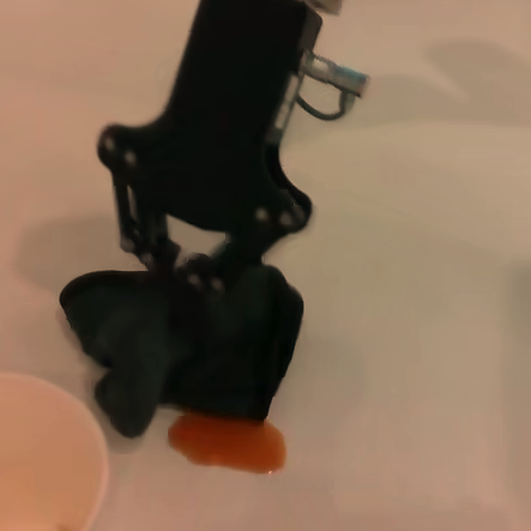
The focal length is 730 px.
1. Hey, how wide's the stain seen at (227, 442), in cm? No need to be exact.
2 centimetres
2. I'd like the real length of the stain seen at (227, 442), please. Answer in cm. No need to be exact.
5 centimetres
